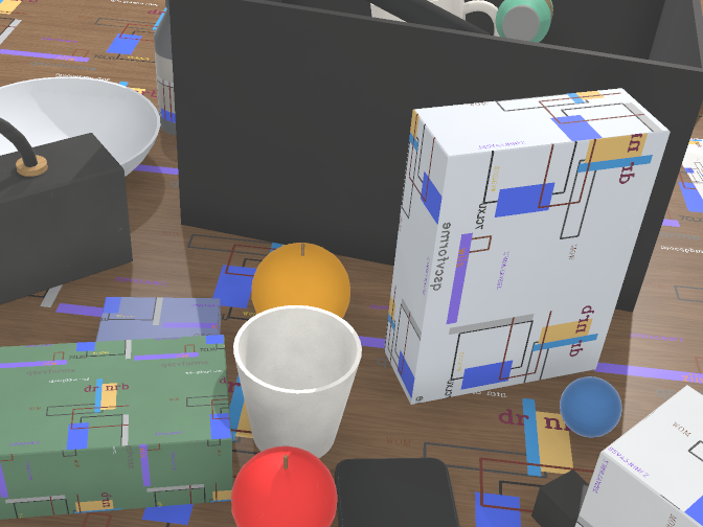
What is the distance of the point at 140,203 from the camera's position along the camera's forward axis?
0.87m

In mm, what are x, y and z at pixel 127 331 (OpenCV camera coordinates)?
(-165, 50, 696)

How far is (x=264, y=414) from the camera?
0.61 m

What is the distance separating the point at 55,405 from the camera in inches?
23.30

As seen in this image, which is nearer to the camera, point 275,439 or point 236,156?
point 275,439

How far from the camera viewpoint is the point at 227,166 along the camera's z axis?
2.633 feet

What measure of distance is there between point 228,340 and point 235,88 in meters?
0.20

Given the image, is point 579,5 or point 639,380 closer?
point 639,380

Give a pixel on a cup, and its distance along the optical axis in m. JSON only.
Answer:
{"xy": [296, 363], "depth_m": 0.670}

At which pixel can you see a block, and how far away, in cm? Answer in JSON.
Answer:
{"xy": [560, 501], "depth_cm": 59.8}

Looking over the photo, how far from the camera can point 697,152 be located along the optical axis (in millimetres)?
1015

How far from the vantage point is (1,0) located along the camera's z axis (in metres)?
1.21

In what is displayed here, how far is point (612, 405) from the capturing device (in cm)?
65.8

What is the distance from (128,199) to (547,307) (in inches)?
16.19

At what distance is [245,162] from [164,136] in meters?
0.21

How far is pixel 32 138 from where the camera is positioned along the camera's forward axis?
93.4 cm

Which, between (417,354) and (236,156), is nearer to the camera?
(417,354)

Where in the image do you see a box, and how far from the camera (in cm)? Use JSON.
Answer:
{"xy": [516, 237], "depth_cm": 62.3}

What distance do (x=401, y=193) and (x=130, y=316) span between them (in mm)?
238

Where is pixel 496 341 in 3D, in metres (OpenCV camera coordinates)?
(0.104, 0.056, 0.681)
